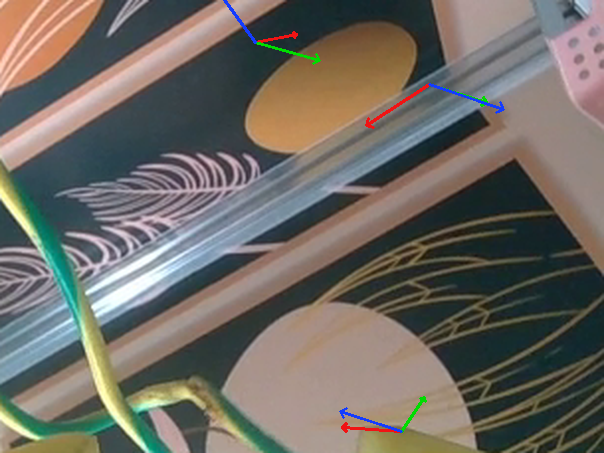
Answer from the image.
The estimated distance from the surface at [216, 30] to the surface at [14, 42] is 6.3 in.
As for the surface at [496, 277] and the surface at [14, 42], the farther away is the surface at [496, 277].
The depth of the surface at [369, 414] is 29.4 in.
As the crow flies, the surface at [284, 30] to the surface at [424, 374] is 13.4 in.
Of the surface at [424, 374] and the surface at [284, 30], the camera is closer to the surface at [284, 30].
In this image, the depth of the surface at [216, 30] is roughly 24.1 in.
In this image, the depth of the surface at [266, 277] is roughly 32.3 in.
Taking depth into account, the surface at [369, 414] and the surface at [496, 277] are 6.8 in apart.
